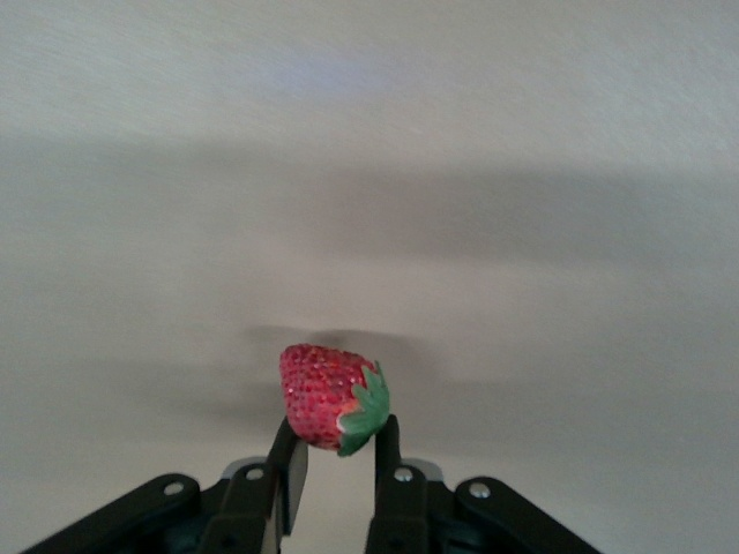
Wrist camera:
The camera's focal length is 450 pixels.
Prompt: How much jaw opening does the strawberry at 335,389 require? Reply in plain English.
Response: Roughly 35 millimetres.

